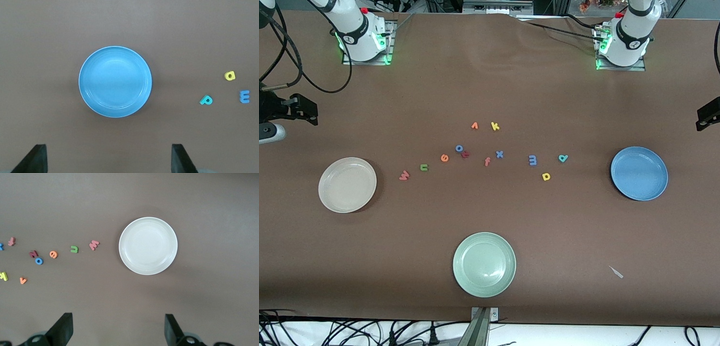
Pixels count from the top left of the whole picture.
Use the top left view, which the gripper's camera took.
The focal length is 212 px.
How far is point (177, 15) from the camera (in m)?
0.566
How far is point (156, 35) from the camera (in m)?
0.574
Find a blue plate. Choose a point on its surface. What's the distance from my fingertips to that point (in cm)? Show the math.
Where the fingertips would meet: at (109, 149), depth ≈ 16.4 cm
Blue plate: at (115, 82), depth ≈ 58.9 cm
Ahead = object depth − fingertip depth = 58.9 − 16.4 = 42.5 cm
Right of the fingertips ≈ -1.2 cm
Down from the fingertips ≈ -2.6 cm
Straight-line distance = √(ahead² + right² + down²) = √(42.5² + (-1.2)² + (-2.6)²) = 42.6 cm
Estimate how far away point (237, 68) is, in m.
0.586
